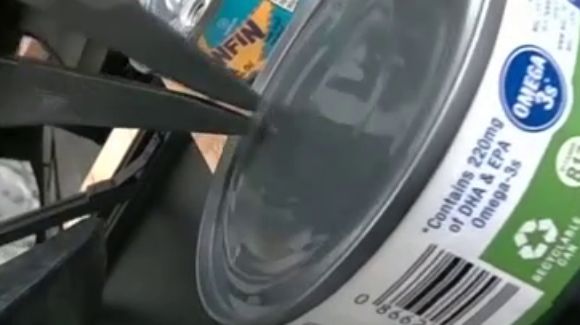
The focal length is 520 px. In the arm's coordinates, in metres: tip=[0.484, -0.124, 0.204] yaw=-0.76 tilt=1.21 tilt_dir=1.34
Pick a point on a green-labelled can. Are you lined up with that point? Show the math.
Green-labelled can: pixel (412, 127)
Where the gripper would land if lowered straight down: (282, 246)
Gap right in the picture ≈ 0.045 m
Gap up in the picture ≈ -0.004 m
Picture right, in the arm's axes = (cos(yaw), sin(yaw)) = (cos(-0.76), sin(-0.76)) = (0.725, -0.689)
Picture up, in the arm's axes = (-sin(yaw), cos(yaw)) = (0.689, 0.725)
Move = gap right × picture right + gap up × picture up = 0.045 × (0.725, -0.689) + (-0.004) × (0.689, 0.725) = (0.030, -0.034) m
Target = tip + move = (0.484, -0.124) + (0.030, -0.034) = (0.514, -0.158) m
Length of the move = √(0.030² + (-0.034)²) = 0.045 m
Lined up (within 0.02 m)? 0.045 ≥ 0.02, so no
